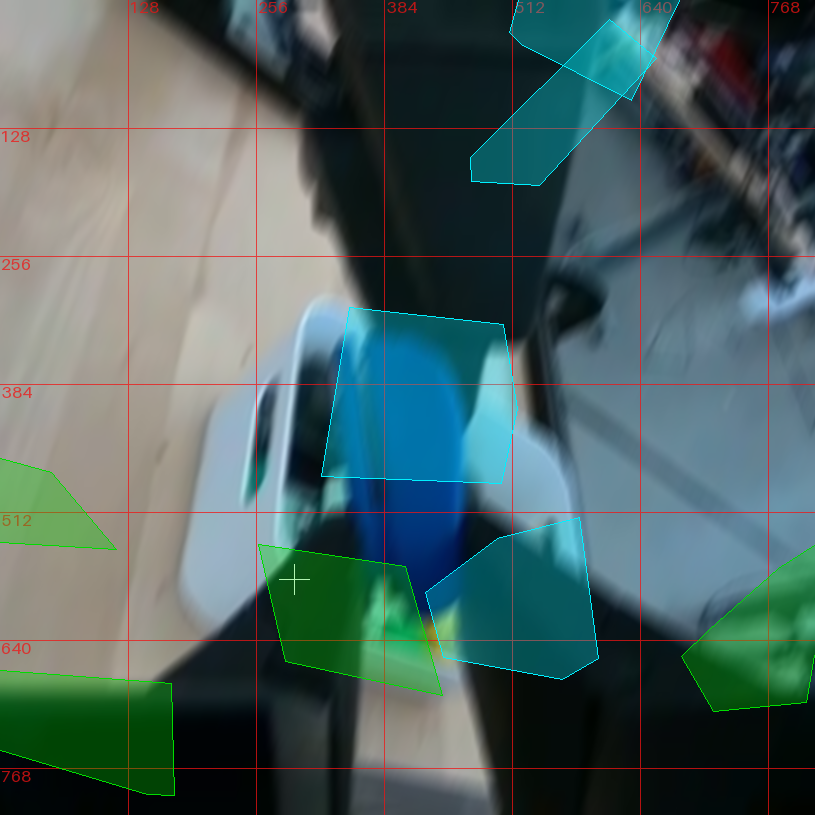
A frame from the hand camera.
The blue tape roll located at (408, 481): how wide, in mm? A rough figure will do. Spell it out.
Sixteen millimetres
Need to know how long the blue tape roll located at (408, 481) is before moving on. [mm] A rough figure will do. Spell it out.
Thirty-nine millimetres
